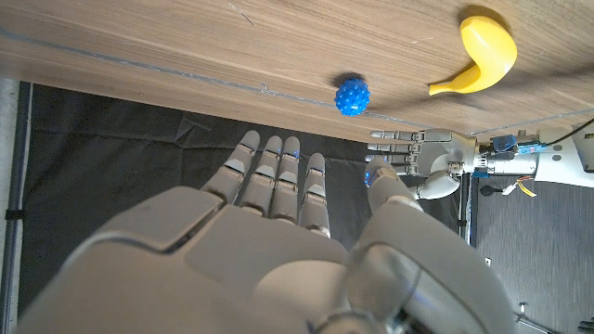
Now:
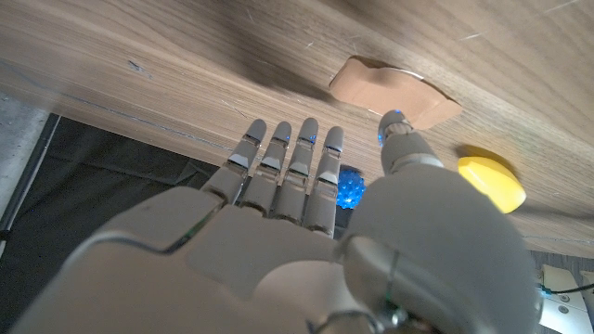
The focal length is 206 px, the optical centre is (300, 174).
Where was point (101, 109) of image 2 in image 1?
[85, 56]
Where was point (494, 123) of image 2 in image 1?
out of view
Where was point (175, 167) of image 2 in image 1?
[172, 123]
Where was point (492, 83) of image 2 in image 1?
out of view
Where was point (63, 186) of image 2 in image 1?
[61, 159]
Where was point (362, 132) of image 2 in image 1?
[371, 14]
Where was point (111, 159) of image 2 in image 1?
[102, 124]
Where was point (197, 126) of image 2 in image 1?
[196, 55]
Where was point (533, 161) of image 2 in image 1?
[526, 13]
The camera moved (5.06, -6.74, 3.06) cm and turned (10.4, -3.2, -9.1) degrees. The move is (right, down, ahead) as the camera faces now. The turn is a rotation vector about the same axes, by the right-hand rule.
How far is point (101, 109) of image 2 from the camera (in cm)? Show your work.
In image 1: (85, 56)
Lens distortion: small, but non-square pixels can throw off triangulation
Estimated depth ≈ 41.2 cm
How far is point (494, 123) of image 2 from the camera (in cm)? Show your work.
In image 1: out of view, so can't triangulate
Estimated depth ≈ 16.4 cm
